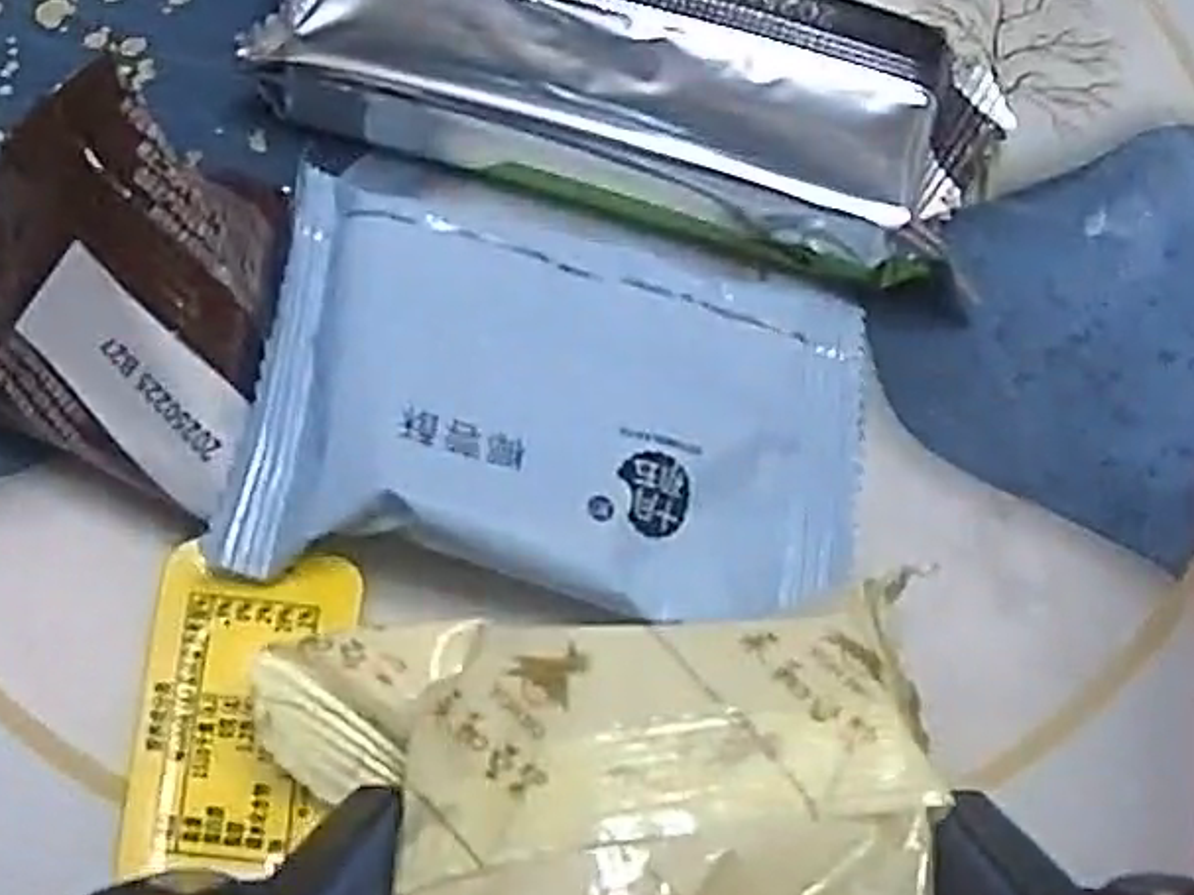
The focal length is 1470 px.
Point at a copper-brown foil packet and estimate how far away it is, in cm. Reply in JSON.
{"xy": [99, 298], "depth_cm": 17.2}
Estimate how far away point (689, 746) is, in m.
0.134
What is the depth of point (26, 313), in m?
0.176
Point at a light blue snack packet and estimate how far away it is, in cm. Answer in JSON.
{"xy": [624, 421], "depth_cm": 19.2}
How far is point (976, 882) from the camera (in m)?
0.117
